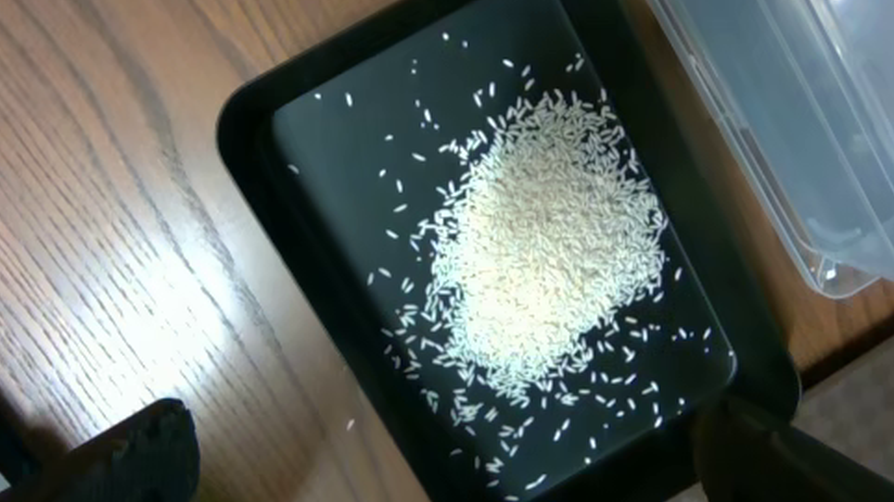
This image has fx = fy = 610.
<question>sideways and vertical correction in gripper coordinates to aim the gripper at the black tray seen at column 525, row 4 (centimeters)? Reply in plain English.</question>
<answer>In the gripper frame, pointing the fingers straight at the black tray seen at column 525, row 4 calls for a shift of 4.2 cm to the right and 3.5 cm up.</answer>
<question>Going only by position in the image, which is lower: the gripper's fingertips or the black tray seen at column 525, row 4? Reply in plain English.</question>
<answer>The gripper's fingertips are lower in the image.</answer>
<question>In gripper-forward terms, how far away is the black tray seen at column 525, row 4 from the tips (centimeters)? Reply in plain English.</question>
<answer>The along-axis distance from the fingertips to the black tray seen at column 525, row 4 works out to 24.5 cm.</answer>
